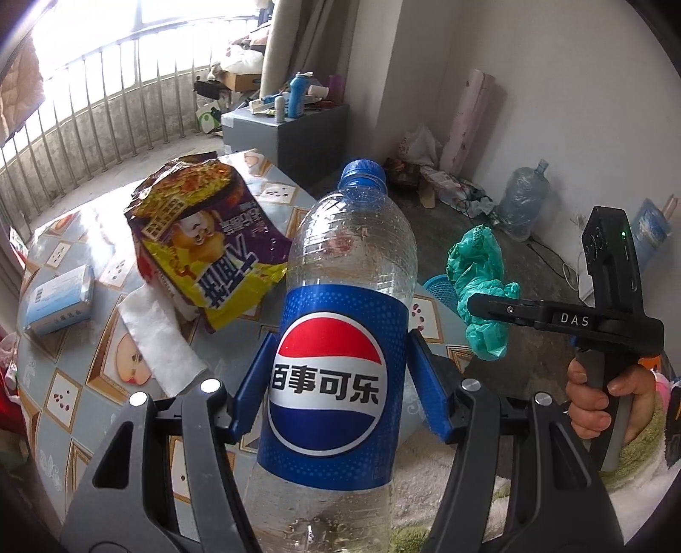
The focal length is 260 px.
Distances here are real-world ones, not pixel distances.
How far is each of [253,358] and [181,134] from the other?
2391mm

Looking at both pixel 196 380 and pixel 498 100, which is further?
pixel 498 100

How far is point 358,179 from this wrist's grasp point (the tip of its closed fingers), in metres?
0.093

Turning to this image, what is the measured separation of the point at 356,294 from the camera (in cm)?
10.1

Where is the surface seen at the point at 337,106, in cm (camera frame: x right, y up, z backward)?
(-2.1, 81.0, -110.8)

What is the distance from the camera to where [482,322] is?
0.189 m

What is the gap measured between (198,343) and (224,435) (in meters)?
0.211

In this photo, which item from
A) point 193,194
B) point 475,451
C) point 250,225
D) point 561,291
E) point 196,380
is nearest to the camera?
point 475,451

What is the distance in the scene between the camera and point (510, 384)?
72.2 cm

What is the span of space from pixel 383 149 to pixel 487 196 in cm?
72.6

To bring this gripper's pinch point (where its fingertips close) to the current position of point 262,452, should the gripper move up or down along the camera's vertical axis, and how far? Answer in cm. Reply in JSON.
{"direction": "down", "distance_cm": 3.7}

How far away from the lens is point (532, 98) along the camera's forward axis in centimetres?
95.8

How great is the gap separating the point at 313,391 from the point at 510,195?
5.124 feet

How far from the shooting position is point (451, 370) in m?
0.086

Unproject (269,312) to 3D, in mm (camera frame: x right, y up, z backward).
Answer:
(-79, -44, -275)

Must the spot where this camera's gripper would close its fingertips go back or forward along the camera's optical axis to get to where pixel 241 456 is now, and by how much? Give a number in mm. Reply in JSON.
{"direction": "forward", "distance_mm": 42}

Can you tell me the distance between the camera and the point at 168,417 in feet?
0.198

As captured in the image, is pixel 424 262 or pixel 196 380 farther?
pixel 424 262

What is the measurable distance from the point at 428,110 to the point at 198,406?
1808 millimetres

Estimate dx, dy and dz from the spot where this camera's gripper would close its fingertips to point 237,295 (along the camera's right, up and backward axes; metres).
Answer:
(-0.097, 0.012, -0.100)

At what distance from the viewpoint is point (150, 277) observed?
0.837ft

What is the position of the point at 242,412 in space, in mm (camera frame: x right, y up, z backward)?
(-32, -45, -70)

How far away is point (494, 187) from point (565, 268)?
0.717 metres

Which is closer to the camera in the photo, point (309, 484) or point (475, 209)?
point (309, 484)

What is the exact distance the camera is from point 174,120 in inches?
61.18

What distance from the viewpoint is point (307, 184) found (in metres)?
1.248

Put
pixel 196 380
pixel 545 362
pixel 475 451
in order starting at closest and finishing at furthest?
pixel 475 451 < pixel 196 380 < pixel 545 362
